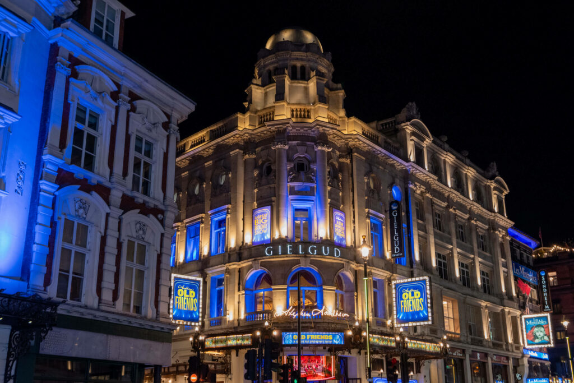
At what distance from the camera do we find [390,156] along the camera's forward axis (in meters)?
41.8

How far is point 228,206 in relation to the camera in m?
37.6

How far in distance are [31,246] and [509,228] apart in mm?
54745

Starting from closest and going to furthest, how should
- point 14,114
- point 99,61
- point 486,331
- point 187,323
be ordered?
point 14,114 < point 99,61 < point 187,323 < point 486,331

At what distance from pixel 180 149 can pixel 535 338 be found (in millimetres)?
36955

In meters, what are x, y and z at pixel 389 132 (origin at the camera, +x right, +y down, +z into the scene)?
(8.24, -4.71, 45.88)

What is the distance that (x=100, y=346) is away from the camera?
18.4m

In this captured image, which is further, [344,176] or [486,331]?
[486,331]

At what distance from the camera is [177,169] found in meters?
43.4

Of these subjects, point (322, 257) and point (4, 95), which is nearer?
point (4, 95)

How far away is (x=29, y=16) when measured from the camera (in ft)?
60.1

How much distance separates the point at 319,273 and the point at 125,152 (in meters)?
16.9

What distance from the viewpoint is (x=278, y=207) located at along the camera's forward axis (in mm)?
35500

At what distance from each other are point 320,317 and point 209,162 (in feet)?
46.5

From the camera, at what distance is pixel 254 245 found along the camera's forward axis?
35.8 m

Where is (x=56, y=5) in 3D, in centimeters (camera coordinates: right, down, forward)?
(-771, -624, 1920)

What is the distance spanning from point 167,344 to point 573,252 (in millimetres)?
70094

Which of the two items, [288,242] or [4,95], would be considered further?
[288,242]

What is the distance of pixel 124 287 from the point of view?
20.2 m

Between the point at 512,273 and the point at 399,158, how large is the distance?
22187 millimetres

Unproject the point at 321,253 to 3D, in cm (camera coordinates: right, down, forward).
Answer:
(209, 373, 3466)

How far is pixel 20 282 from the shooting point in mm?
16484

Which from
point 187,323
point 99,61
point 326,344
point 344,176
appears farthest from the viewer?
point 344,176
